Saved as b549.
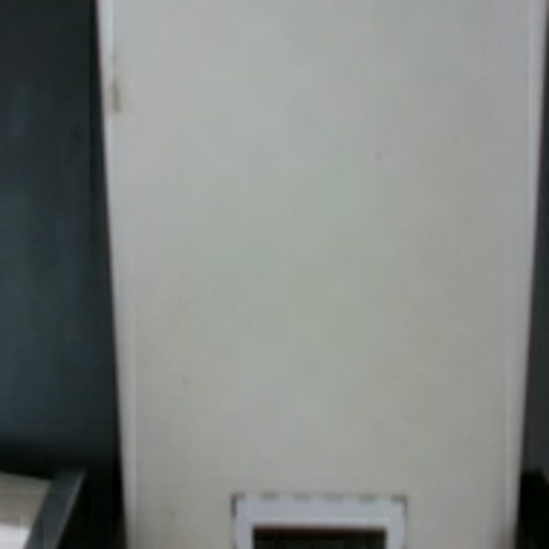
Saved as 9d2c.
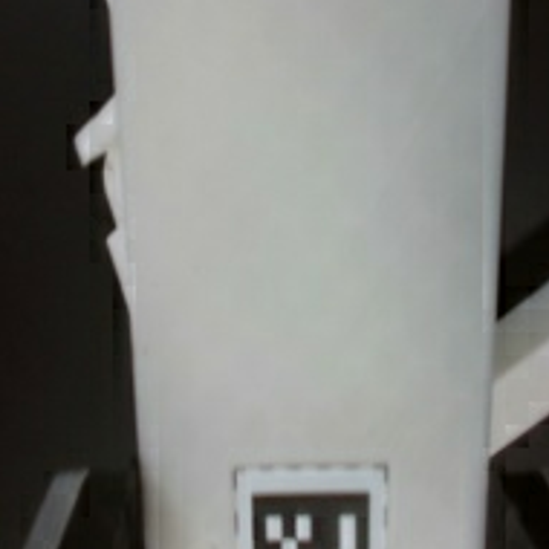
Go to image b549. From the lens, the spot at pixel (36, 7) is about 23cm away.
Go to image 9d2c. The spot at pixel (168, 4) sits 7cm from the camera.
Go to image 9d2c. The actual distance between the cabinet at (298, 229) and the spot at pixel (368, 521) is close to 3cm.
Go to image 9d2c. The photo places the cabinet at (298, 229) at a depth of 7cm.
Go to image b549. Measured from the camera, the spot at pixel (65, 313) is 25cm away.
